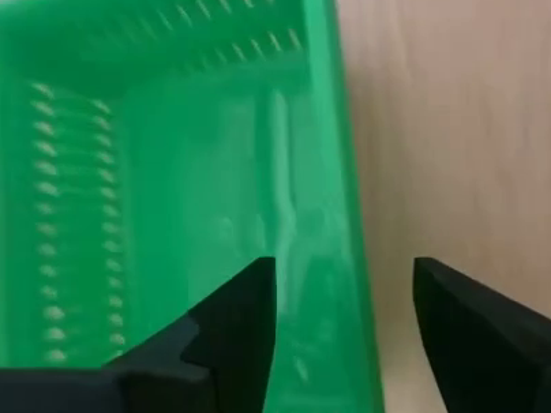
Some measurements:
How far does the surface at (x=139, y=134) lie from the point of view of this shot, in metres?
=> 0.180m
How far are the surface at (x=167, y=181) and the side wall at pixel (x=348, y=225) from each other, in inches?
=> 3.9in
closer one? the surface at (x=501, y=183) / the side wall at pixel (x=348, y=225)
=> the side wall at pixel (x=348, y=225)
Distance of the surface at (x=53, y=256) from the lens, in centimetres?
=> 14.6cm
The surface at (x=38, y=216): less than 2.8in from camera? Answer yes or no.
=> no
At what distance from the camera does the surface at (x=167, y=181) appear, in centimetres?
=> 17.7cm
